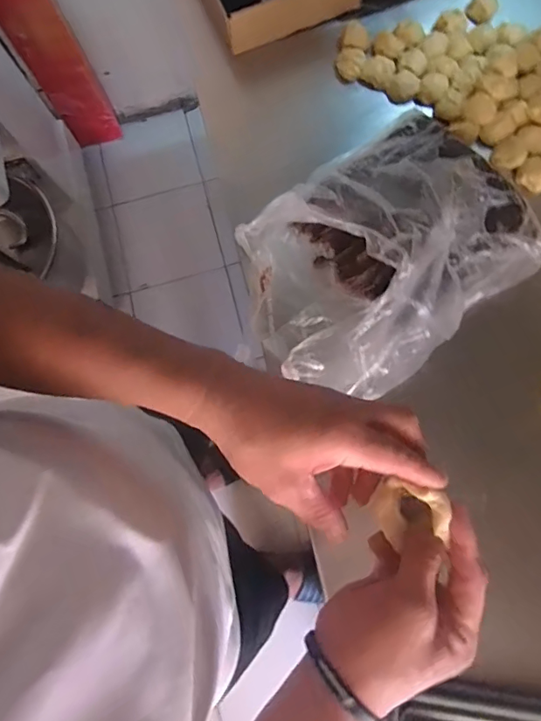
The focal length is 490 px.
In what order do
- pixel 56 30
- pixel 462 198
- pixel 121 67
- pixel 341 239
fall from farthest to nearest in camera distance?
pixel 121 67 > pixel 56 30 > pixel 341 239 > pixel 462 198

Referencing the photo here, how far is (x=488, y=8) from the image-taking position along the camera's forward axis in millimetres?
634

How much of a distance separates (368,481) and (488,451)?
0.25 meters

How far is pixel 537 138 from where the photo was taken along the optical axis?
594 mm

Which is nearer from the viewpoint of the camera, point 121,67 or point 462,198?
point 462,198

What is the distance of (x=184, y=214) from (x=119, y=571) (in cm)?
134.6

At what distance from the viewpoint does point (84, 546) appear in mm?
287

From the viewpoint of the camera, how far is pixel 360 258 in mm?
573

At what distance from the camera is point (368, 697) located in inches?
12.75

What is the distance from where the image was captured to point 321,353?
52.6 centimetres

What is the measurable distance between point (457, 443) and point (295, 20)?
0.59m

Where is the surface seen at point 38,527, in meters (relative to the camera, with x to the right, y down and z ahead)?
(-0.119, 0.083, 0.266)

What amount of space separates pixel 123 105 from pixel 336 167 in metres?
1.19

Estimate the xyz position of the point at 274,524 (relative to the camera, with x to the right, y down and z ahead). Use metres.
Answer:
(0.011, 0.401, 1.315)

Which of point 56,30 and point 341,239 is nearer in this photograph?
point 341,239

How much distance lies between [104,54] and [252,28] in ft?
3.01

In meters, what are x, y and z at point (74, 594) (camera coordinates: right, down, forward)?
(-0.099, 0.115, 0.267)

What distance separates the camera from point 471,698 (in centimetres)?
52.0

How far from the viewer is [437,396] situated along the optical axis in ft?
1.85

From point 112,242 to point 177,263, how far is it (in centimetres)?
22.7

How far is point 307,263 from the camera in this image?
0.61 metres

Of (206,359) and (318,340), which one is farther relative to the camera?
(318,340)

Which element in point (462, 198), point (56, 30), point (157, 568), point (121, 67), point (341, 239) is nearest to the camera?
point (157, 568)
